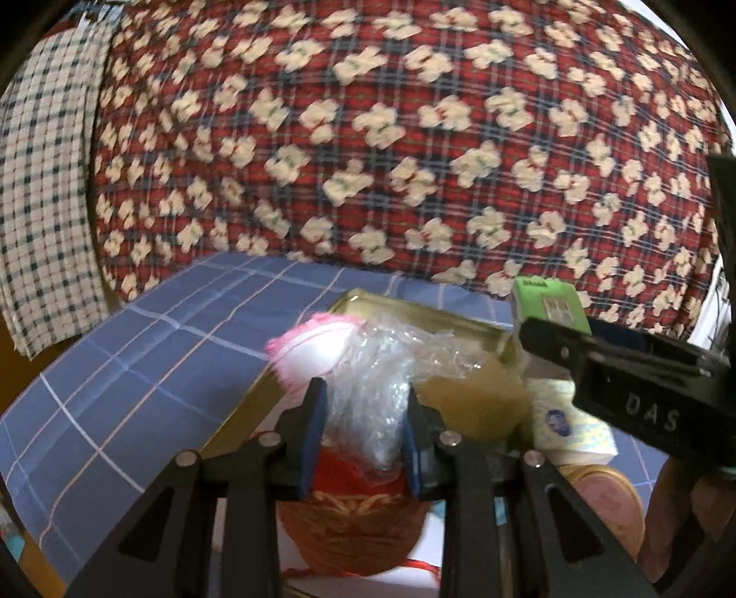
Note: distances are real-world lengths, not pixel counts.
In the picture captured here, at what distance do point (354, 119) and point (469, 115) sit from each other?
0.175 metres

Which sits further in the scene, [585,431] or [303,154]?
[303,154]

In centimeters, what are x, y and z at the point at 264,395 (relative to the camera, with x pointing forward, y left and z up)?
(19.3, 7.0, -6.0)

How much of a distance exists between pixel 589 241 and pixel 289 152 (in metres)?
0.561

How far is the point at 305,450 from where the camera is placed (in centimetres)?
7.5

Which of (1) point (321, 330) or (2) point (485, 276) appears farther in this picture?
(2) point (485, 276)

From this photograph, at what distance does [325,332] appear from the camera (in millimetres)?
133

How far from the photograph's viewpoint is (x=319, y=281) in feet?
1.474

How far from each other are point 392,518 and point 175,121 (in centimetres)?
68.0

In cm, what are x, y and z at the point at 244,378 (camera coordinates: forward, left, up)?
(25.1, 11.2, -6.2)

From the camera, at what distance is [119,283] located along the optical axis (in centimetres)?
59.4

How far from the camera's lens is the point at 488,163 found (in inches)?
13.87

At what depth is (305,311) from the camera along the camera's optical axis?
36.6cm

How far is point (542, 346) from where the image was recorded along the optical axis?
117 millimetres

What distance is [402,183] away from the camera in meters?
0.399

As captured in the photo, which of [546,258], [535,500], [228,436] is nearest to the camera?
[535,500]

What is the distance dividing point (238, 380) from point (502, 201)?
0.444 meters

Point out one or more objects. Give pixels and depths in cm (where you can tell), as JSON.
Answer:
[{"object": "pink-edged white cloth", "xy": [318, 345], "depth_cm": 12.8}, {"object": "crumpled clear plastic bag", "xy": [373, 368]}, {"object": "round gold tin lid", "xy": [603, 497]}, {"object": "red patterned quilt", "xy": [368, 138], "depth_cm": 36.5}, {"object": "gold tin tray", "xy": [414, 308], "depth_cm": 31.8}]
